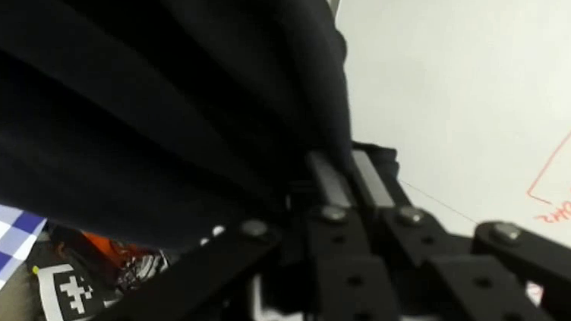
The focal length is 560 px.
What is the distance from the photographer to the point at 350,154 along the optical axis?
0.17 m

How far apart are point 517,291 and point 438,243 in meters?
0.03

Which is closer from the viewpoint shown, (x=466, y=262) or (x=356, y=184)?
(x=466, y=262)

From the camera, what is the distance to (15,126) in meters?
0.19

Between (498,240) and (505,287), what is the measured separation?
26 mm

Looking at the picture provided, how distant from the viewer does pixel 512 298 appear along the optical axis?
0.10m

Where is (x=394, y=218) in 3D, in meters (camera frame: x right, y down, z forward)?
(0.025, 0.013, 0.133)

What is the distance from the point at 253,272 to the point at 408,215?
0.135ft

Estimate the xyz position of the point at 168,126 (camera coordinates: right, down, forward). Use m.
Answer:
(-0.037, -0.011, 0.174)

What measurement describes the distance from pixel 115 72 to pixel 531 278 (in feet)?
0.41

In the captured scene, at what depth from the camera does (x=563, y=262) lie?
117 mm

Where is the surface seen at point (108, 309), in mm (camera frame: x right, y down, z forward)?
(-31, 26, 95)

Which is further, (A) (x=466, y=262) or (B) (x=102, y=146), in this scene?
(B) (x=102, y=146)

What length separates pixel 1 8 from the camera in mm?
162

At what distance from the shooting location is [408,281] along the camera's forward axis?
0.12 metres

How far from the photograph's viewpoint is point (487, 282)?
4.03 inches

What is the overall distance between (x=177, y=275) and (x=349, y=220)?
0.04 metres

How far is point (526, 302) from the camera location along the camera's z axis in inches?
3.85

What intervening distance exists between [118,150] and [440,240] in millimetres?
116

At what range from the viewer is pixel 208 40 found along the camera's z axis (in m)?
0.17
